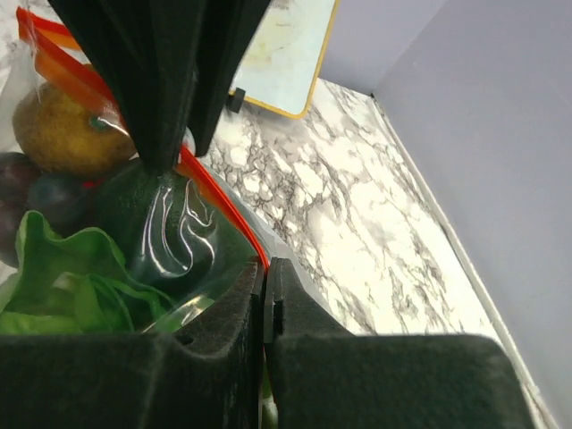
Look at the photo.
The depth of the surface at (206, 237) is 14 cm.
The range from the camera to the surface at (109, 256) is 14 cm.
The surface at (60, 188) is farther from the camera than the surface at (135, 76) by 2 cm.
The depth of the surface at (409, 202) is 63 cm.
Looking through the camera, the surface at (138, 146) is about 13 cm away.
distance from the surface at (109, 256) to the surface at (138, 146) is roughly 4 cm
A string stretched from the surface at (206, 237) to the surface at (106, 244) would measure 3 cm.
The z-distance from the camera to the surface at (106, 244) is 14 cm.
